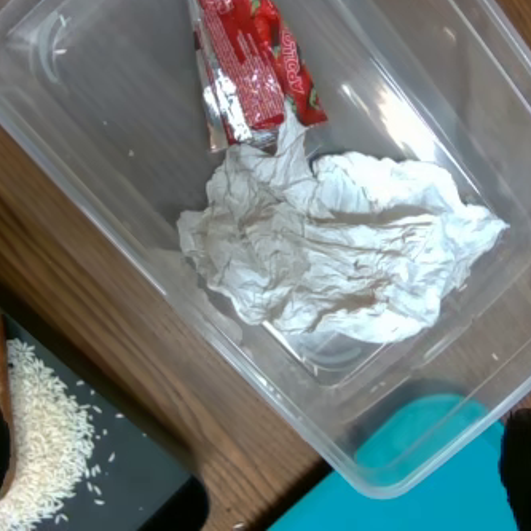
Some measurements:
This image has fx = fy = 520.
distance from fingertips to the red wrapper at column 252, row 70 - 0.217 metres.
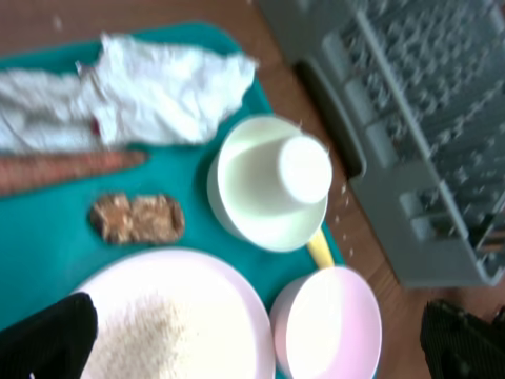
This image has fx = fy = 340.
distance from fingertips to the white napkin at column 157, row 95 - 0.205 metres.
